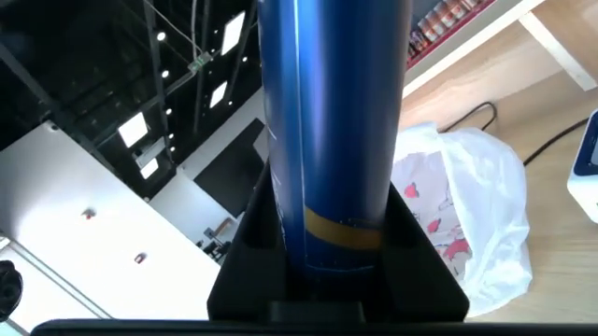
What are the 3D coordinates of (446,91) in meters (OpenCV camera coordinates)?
(0.333, -0.171, 0.688)

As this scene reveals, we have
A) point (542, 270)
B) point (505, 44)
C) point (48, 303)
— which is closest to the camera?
point (542, 270)

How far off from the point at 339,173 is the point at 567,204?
1.347ft

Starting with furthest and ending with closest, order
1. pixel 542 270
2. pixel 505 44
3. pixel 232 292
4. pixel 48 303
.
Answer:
pixel 48 303 → pixel 505 44 → pixel 542 270 → pixel 232 292

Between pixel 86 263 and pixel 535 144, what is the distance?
14.275 feet

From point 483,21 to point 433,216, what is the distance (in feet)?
1.075

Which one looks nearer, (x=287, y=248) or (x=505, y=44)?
(x=287, y=248)

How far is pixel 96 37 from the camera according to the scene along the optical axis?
3483 millimetres

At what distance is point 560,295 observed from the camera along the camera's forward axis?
28.1 cm

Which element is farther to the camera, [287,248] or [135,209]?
[135,209]

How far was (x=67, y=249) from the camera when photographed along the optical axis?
3513 millimetres

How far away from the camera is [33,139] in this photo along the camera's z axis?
11.655 ft

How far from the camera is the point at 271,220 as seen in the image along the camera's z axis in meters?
0.087

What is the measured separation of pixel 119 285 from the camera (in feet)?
11.878

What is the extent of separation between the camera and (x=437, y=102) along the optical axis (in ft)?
2.376

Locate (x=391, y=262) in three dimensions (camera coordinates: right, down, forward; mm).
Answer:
(22, 23, 73)

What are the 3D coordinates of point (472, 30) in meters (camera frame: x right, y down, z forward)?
(0.292, -0.229, 0.510)

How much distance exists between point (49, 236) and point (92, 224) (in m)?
0.433

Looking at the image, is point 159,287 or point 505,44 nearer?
point 505,44

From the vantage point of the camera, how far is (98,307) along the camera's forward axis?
11.539ft

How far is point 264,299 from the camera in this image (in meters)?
0.064

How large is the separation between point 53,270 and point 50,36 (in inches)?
100.25
